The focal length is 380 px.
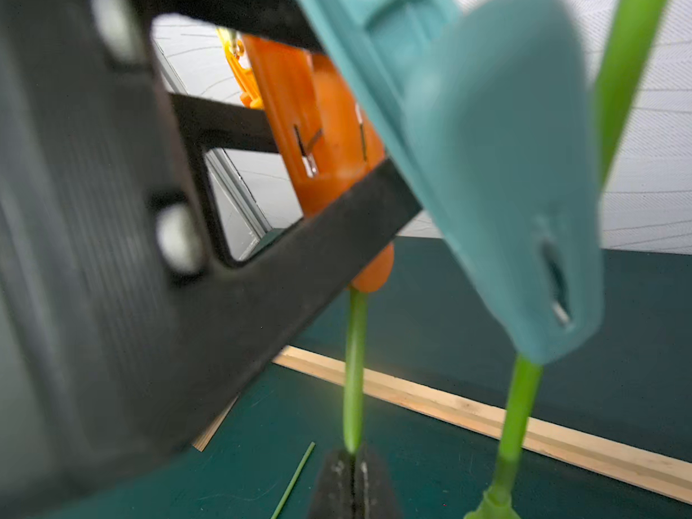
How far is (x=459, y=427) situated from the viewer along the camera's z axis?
15.24 inches

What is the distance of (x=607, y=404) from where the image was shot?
35.2 centimetres

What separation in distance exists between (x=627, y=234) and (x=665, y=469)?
0.272m

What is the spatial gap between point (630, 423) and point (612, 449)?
0.165 feet

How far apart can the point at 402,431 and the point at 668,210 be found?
1.203ft

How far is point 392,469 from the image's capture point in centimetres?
38.2

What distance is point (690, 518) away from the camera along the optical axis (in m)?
0.279

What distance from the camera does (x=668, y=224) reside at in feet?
1.407

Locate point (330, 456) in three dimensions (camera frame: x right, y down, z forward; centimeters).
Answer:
(-0.4, 4.3, 8.9)

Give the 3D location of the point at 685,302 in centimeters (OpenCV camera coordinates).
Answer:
(35.0, 4.1, 39.6)

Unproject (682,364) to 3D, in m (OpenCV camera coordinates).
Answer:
(0.310, 0.091, 0.354)

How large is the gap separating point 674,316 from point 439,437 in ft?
0.865

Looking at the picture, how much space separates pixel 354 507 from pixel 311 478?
0.373 metres

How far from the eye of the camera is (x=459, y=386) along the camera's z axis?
1.379ft

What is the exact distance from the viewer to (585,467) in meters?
0.318

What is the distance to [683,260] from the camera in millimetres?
431

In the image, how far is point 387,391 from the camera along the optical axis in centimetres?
43.4
